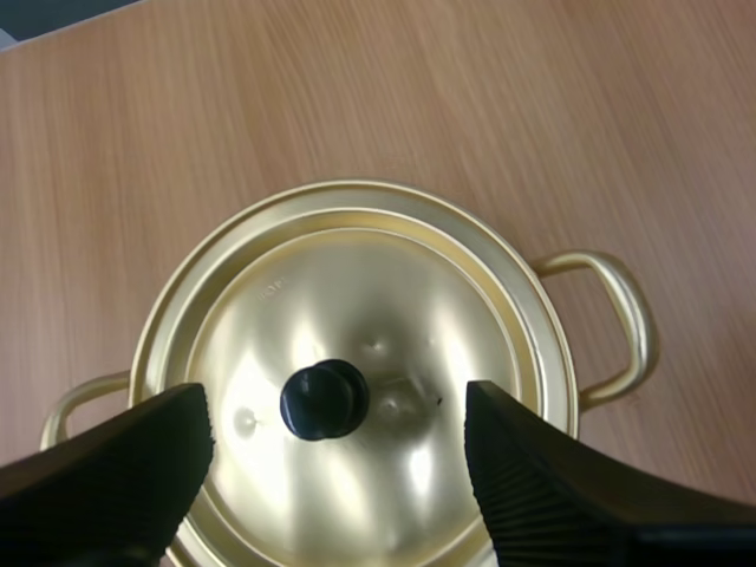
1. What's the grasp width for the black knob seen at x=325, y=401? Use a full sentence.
The estimated width of the black knob seen at x=325, y=401 is 3.0 centimeters.
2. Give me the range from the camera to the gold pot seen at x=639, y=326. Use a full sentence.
Judging by eye, the gold pot seen at x=639, y=326 is 14.3 centimeters from the camera.
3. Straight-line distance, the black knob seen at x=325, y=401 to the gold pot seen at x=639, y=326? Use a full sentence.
As the crow flies, the black knob seen at x=325, y=401 to the gold pot seen at x=639, y=326 is 10.1 centimeters.
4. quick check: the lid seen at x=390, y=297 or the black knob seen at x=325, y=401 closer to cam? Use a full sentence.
Between the lid seen at x=390, y=297 and the black knob seen at x=325, y=401, the one closer to the camera is the black knob.
